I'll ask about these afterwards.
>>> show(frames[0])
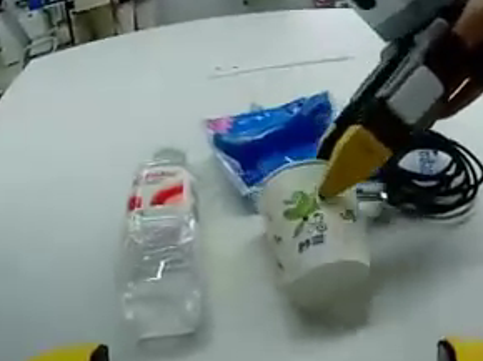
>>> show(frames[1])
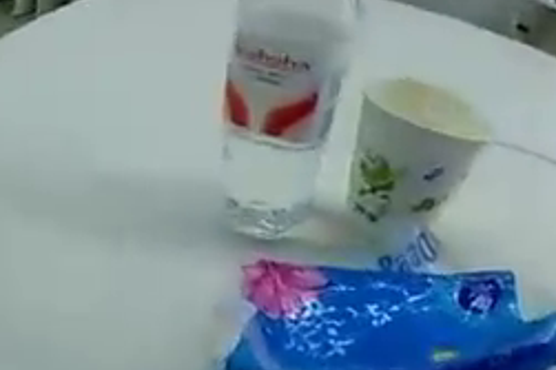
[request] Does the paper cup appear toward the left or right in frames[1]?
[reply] right
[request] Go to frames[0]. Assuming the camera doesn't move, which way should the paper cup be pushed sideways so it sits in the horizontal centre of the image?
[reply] left
